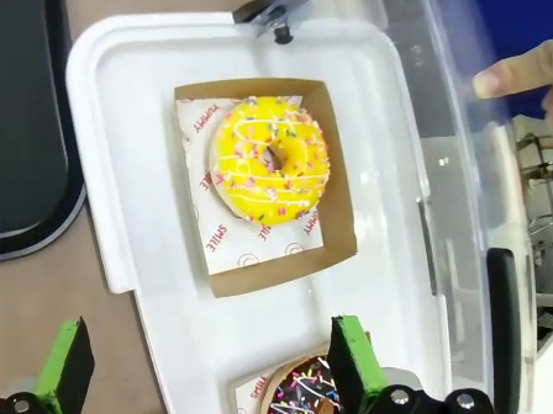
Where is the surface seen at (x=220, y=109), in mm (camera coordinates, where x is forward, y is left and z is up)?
(326, 42, 73)

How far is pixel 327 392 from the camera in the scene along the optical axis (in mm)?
325

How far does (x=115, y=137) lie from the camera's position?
285 mm

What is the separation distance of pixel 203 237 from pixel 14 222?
0.133m

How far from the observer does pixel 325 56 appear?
1.279ft

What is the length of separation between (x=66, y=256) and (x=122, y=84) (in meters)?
0.125

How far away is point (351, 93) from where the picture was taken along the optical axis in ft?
1.326

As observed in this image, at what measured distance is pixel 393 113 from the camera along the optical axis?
42.3 cm

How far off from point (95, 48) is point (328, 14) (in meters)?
0.210

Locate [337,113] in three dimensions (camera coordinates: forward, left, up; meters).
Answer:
(0.393, -0.056, 0.083)

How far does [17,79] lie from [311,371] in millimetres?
298

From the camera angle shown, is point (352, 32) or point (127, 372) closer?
point (127, 372)

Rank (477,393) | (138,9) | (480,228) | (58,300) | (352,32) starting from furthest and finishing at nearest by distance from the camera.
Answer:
(352,32), (138,9), (58,300), (480,228), (477,393)

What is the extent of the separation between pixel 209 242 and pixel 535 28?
42.3 centimetres

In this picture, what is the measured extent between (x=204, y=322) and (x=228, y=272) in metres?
0.041

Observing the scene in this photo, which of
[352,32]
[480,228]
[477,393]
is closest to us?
[477,393]

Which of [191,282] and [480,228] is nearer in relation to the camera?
[480,228]

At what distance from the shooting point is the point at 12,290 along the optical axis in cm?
25.0

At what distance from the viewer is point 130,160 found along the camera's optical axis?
29.0 centimetres

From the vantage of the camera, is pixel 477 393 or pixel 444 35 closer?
pixel 477 393

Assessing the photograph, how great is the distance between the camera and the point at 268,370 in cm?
33.2

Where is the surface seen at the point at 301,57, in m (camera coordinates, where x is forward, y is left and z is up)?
(0.375, -0.023, 0.131)

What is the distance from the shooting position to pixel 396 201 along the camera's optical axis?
42.8cm
